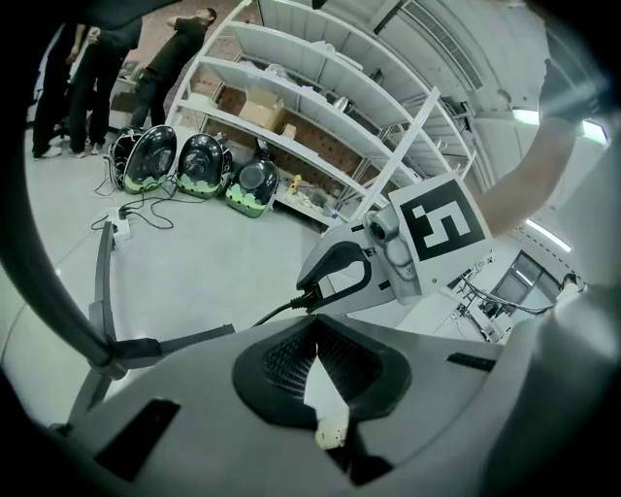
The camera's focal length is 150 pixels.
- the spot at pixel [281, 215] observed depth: 139.3 centimeters
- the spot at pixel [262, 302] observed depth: 52.4 centimeters
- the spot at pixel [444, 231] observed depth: 8.5 centimeters
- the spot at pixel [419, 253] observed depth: 9.7 centimeters
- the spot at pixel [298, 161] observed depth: 163.2 centimeters
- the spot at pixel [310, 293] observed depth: 17.3 centimeters
